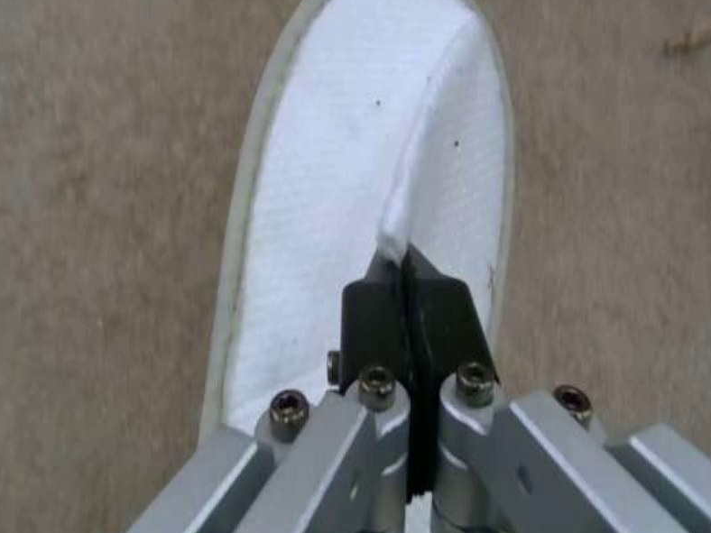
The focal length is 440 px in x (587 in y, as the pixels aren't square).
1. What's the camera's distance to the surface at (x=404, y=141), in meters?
Roughly 0.154 m
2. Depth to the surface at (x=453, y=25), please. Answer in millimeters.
Roughly 174 mm
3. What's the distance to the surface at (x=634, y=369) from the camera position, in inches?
Roughly 10.7 in
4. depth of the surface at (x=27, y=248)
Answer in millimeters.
Roughly 261 mm
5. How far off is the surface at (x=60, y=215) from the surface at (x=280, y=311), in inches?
Roughly 8.2 in
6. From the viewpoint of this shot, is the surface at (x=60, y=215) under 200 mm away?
Nope
